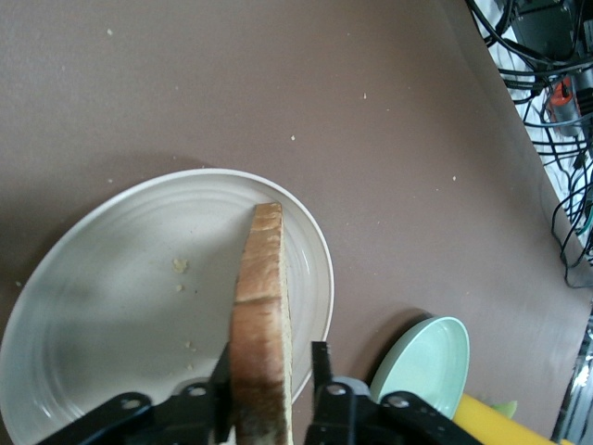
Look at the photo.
pixel (x=159, y=133) z distance from camera ... 201 mm
depth at pixel (x=80, y=158) ... 179 mm
depth reading for pixel (x=145, y=269) ... 199 mm
pixel (x=253, y=425) depth estimate ... 116 mm
camera range to pixel (x=34, y=203) ... 171 mm
